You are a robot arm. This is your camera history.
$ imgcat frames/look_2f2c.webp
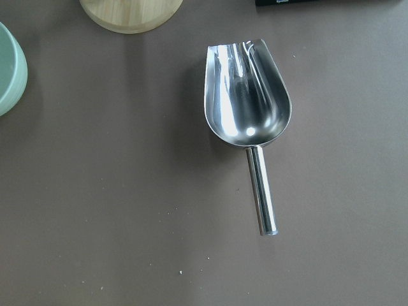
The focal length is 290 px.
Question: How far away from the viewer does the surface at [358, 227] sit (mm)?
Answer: approximately 353 mm

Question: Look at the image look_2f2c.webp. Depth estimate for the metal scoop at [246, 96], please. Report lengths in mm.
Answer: approximately 355 mm

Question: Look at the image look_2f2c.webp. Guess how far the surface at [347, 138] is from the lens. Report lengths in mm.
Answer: approximately 365 mm

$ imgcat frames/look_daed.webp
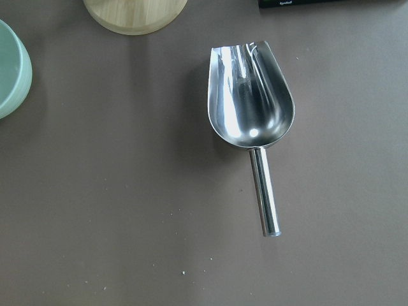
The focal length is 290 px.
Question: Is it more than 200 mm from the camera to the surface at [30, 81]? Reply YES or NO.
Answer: YES

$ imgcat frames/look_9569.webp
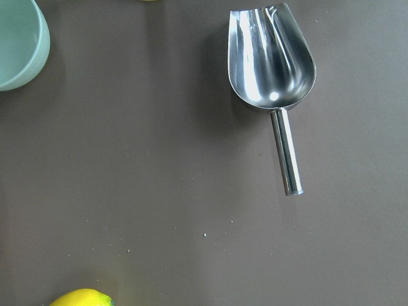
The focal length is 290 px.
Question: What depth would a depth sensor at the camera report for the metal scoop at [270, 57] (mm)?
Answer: approximately 355 mm

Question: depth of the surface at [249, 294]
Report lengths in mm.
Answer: approximately 357 mm

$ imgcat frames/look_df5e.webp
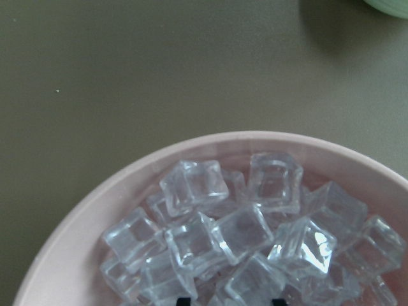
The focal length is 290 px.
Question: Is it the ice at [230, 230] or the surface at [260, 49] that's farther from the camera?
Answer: the surface at [260, 49]

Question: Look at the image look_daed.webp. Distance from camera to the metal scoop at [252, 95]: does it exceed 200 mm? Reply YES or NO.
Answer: YES

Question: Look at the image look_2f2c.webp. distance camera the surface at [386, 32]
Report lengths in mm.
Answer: approximately 379 mm

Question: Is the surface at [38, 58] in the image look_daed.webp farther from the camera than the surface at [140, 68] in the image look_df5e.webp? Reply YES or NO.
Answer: YES

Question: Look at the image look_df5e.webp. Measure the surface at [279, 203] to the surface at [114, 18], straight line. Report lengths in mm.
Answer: approximately 187 mm

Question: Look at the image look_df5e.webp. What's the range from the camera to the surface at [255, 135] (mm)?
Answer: approximately 125 mm

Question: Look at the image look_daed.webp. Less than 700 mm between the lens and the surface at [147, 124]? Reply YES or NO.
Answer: YES

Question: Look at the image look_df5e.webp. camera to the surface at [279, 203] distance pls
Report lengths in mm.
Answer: approximately 148 mm

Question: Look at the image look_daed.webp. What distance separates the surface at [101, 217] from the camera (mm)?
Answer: approximately 367 mm

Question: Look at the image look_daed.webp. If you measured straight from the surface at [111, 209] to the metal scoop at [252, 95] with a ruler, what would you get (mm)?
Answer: approximately 224 mm

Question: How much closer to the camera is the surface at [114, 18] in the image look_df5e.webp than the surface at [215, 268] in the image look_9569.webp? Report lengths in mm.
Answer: 132 mm

